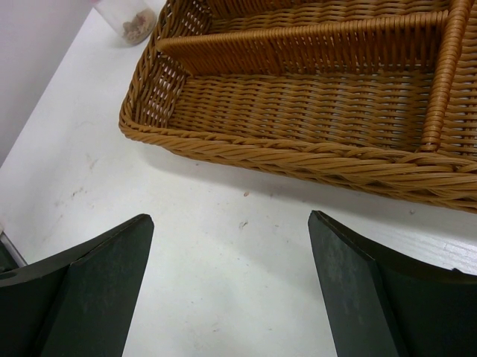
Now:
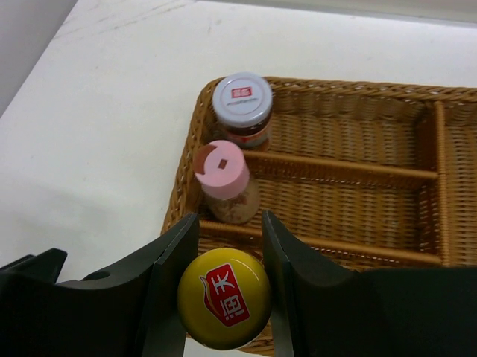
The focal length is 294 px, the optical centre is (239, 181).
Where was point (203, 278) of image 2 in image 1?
moved
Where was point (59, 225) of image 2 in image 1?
[100, 93]
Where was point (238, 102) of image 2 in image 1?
out of view
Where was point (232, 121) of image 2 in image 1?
out of view
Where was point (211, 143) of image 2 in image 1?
out of view
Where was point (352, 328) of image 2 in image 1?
on the gripper
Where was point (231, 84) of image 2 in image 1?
out of view
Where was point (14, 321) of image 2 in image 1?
on the gripper
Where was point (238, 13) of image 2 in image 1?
out of view
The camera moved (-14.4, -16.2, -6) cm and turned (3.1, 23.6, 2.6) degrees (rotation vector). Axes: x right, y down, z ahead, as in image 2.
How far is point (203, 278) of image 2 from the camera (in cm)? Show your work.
Match in image 1: it moved, so can't triangulate
Depth by eye ≈ 9.7 cm
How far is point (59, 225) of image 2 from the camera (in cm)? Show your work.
Match in image 1: (100, 93)
Lens distortion: small
With the camera's turn undone = (100, 93) rotated by (-3.1, -23.6, -2.6) degrees = (-99, 93)
Disparity in x = -99 − 59 = -158 px
Pixels from centre = -99 − 239 = -338 px
Depth = (focal length × move right − pixels from centre × move ahead) / disparity = (294 × (-14.4) − (-338) × (-6)) / (-158) = (-4233.6 − 2028) / (-158) = -6261.6 / (-158) = 39.6 cm
